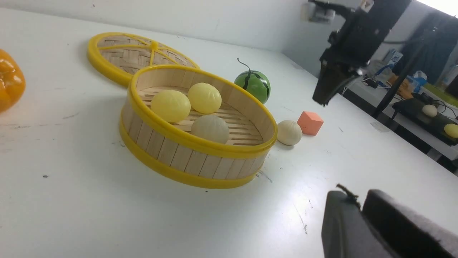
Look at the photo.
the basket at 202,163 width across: 19.8 centimeters
